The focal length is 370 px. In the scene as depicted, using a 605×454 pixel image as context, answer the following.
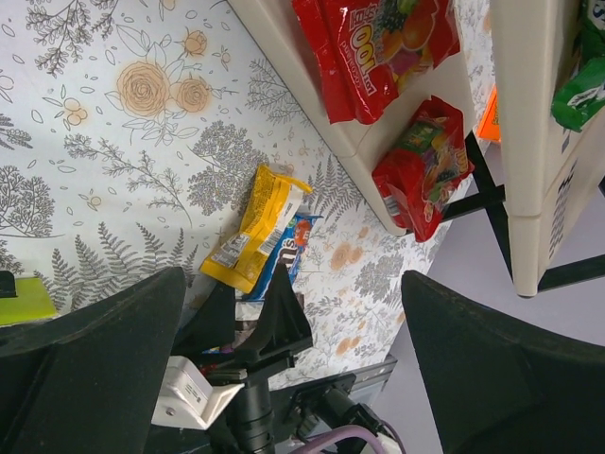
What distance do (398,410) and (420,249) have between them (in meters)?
0.431

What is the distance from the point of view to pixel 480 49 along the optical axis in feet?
1.997

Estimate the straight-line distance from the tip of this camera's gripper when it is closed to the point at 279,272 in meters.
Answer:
0.216

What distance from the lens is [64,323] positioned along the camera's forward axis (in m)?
0.087

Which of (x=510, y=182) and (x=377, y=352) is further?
(x=377, y=352)

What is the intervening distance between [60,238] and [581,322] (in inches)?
33.72

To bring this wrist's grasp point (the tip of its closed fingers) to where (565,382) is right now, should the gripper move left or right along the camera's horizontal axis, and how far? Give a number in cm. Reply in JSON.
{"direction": "right", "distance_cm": 4.5}

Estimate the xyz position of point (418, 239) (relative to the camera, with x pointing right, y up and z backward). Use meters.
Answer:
(0.178, -0.013, -0.536)

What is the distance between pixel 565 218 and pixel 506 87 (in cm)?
33.0

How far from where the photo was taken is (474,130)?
71.4 centimetres

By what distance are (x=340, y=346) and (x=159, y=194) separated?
1.579ft

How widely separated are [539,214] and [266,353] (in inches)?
10.05

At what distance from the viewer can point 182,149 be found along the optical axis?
31.7 centimetres

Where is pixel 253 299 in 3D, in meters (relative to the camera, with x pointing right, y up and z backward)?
(-0.049, -0.081, -0.438)

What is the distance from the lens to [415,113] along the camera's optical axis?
1.640 ft

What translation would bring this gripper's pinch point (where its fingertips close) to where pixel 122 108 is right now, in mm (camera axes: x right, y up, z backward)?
(-126, 108, -122)

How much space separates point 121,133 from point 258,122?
0.130m

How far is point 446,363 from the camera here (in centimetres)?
10.4

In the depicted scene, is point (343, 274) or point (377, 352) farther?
point (377, 352)

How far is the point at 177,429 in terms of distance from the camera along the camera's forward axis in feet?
1.512

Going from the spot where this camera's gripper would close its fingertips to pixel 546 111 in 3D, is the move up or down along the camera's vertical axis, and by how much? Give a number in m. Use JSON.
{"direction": "up", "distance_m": 0.087}

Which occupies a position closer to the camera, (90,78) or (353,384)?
(90,78)

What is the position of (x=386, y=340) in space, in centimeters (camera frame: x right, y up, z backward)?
(20.4, -24.5, -82.9)

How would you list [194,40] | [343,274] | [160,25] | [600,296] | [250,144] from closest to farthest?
[160,25]
[194,40]
[250,144]
[343,274]
[600,296]

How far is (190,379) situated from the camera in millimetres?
255

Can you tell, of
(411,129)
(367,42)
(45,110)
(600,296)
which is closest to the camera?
(45,110)

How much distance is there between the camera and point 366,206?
0.555 metres
